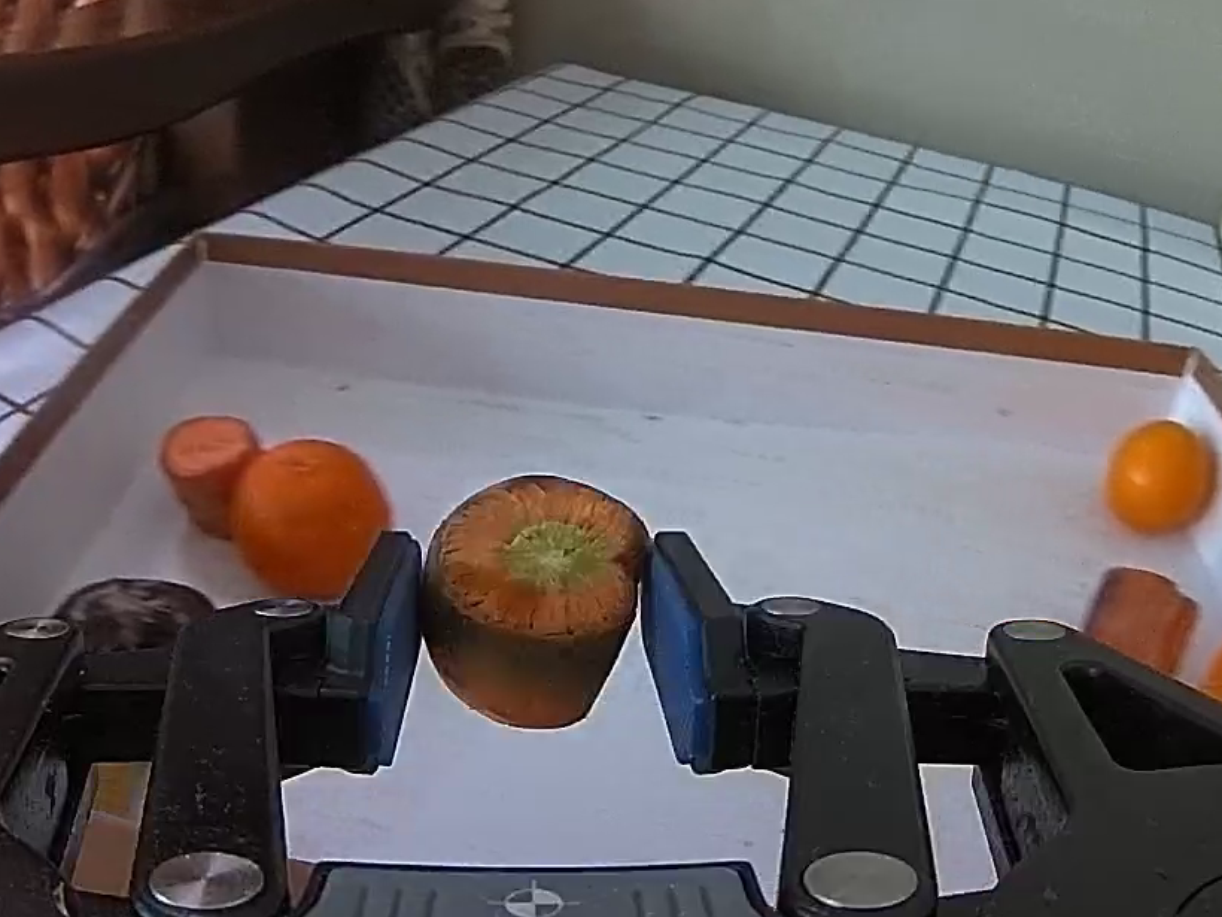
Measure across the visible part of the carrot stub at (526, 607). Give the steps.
True size ≈ 3.4 cm
Endpoints: (503, 726), (552, 477)
Size in the image = √((552 − 503)² + (726 − 477)²) = 254 px
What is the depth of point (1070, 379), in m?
0.32
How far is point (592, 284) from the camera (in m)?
0.34
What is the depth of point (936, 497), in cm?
31.5
